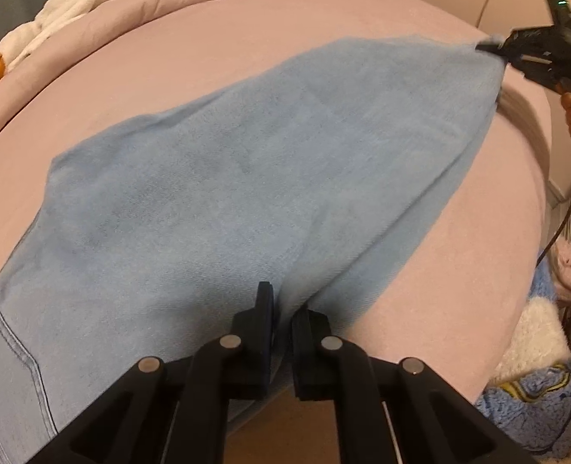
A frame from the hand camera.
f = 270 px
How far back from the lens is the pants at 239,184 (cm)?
approximately 14.2cm
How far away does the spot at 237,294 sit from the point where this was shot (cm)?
approximately 11.6cm
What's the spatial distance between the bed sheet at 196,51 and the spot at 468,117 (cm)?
approximately 29.2cm
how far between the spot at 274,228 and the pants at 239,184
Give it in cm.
approximately 3.4cm
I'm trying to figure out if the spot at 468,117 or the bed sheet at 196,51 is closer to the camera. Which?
the spot at 468,117
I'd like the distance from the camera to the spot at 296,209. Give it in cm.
approximately 13.4cm
